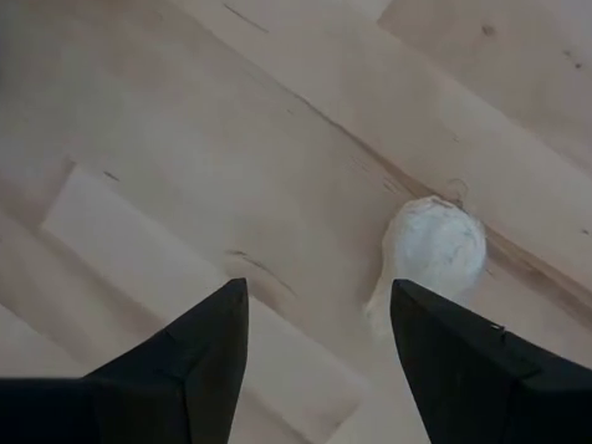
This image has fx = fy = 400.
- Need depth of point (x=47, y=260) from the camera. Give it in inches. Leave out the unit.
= 8.4
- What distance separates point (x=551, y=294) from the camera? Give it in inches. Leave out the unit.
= 7.4
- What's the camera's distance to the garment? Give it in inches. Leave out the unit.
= not in view
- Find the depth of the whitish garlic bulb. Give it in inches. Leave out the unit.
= 6.5
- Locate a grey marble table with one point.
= not in the image
